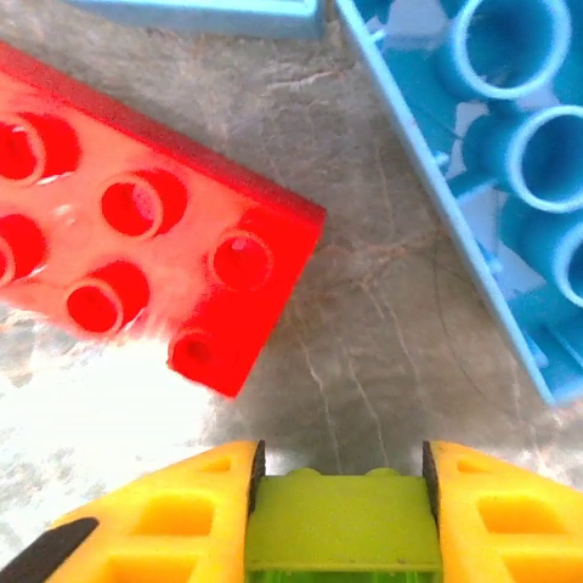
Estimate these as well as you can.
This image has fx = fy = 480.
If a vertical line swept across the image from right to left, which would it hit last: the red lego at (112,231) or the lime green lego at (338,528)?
the red lego

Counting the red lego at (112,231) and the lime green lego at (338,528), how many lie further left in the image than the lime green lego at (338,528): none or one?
one

